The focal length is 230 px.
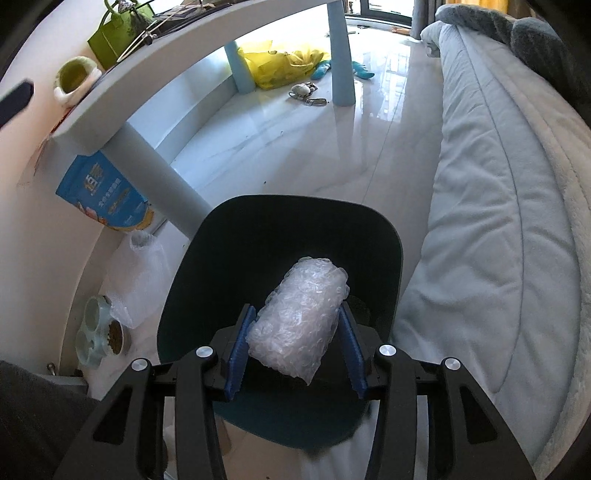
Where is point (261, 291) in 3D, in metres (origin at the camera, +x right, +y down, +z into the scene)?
(-0.060, 0.076, 0.399)

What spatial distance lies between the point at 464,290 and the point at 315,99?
0.828m

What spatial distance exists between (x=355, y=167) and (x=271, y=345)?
1.880 ft

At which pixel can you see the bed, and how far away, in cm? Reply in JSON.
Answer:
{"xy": [480, 221], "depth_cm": 12.4}

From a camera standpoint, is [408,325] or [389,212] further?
[389,212]

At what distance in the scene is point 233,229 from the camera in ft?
0.904

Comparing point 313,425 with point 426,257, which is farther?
point 426,257

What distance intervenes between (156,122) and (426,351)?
932 millimetres

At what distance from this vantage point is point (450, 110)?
26.9 cm

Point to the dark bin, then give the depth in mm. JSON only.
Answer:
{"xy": [192, 295], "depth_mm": 248}

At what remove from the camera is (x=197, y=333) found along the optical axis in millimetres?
257

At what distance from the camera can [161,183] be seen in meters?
0.241

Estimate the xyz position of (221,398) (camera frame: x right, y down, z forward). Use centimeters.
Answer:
(-2.5, 5.0, 6.1)

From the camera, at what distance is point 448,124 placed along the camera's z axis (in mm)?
267

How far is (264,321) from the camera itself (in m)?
0.102

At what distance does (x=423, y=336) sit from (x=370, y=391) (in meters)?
0.105

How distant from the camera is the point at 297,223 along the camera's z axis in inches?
10.17

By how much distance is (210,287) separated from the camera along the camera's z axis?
0.902ft
